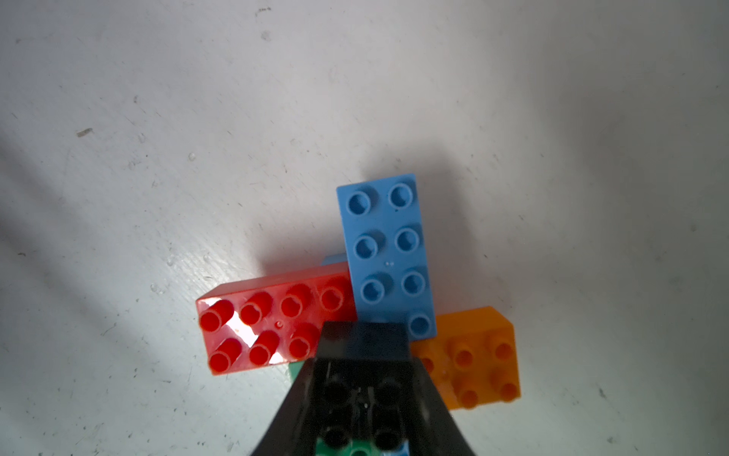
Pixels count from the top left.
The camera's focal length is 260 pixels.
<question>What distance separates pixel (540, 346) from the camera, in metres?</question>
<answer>The camera is 0.139 metres from pixel (540, 346).</answer>
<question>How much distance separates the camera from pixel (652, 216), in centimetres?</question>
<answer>Estimated at 13.1 centimetres.</answer>
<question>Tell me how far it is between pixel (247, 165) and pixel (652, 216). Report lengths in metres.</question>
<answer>About 0.207 metres.</answer>
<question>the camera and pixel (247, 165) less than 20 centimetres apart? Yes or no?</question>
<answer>Yes.</answer>
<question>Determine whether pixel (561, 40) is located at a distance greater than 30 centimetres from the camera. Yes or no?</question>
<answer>No.</answer>
